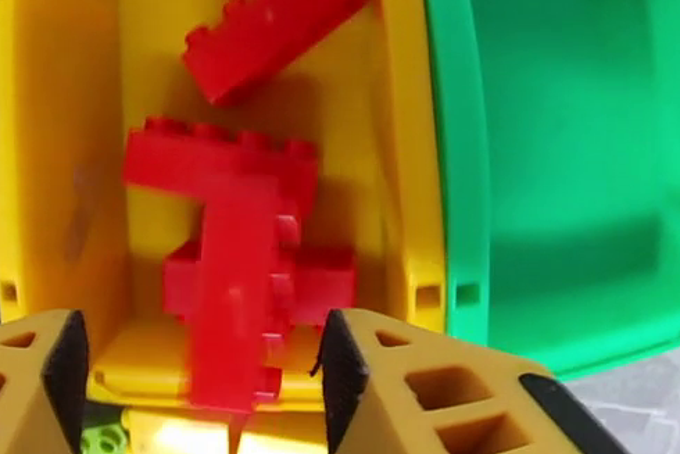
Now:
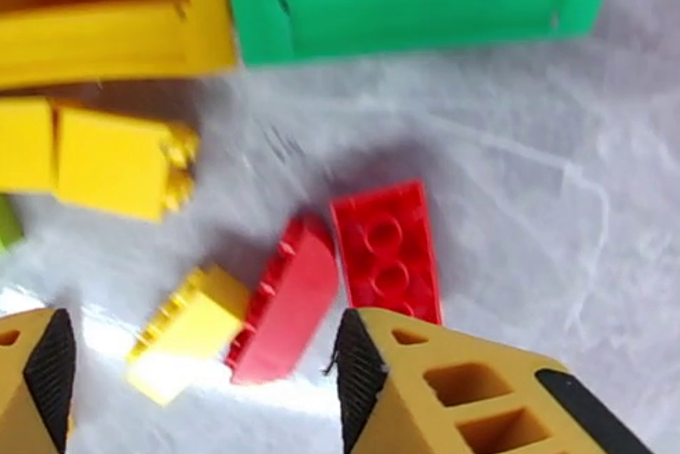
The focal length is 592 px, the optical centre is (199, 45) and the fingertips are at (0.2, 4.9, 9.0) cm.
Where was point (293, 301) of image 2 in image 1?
out of view
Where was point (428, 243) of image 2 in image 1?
out of view
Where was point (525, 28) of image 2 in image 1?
[656, 348]
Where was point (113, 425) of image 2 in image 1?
out of view
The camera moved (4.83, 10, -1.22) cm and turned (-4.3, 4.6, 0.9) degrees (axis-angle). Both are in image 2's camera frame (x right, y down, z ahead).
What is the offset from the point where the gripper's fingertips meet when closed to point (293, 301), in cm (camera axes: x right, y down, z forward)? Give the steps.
Same point in image 1: out of view, so can't triangulate
Depth by eye: about 17.6 cm
Right of the camera: about 3.1 cm
Down from the camera: about 8.3 cm
From the fingertips = (right, down, depth) - fingertips = (3.1, 8.3, 17.6) - (0.2, 4.9, 9.0) = (2.9, 3.4, 8.6) cm
Between the fingers? no
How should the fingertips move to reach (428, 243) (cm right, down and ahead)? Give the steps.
Same point in image 1: out of view, so can't triangulate
Depth by eye: about 17.7 cm
Right of the camera: about 7.7 cm
Down from the camera: about 6.6 cm
From the fingertips = (right, down, depth) - fingertips = (7.7, 6.6, 17.7) - (0.2, 4.9, 9.0) = (7.5, 1.7, 8.7) cm
Between the fingers? no
